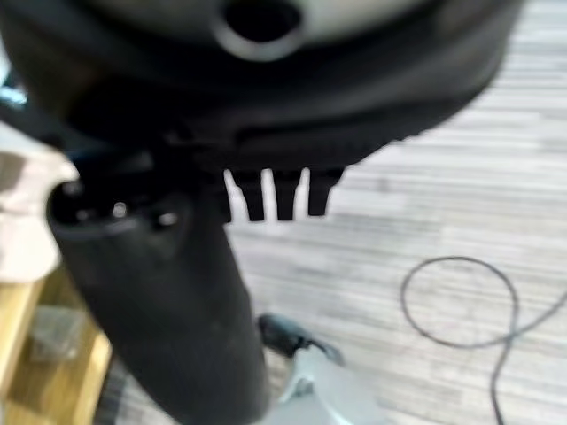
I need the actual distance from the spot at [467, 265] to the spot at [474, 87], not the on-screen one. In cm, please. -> Roughly 50.4 centimetres.
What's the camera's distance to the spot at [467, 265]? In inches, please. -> Roughly 18.0 inches.
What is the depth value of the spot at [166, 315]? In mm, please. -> Roughly 72 millimetres.
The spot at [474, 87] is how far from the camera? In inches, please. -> Roughly 2.1 inches.
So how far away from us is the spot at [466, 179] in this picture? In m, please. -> Roughly 0.491 metres.
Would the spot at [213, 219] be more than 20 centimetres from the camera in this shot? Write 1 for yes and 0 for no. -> 0
